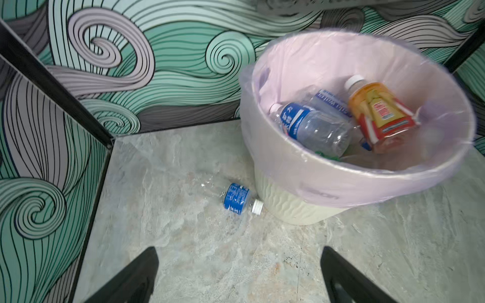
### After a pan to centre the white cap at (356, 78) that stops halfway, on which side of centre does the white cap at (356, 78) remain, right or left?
Right

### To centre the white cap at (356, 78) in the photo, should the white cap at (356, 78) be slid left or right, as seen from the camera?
Left

